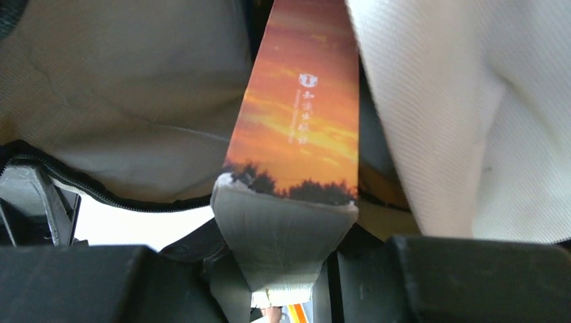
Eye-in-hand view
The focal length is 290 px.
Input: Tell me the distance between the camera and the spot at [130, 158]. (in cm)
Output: 16.9
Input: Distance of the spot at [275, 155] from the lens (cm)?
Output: 6.7
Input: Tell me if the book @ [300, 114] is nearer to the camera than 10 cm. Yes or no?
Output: yes
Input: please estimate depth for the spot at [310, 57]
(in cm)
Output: 8.7
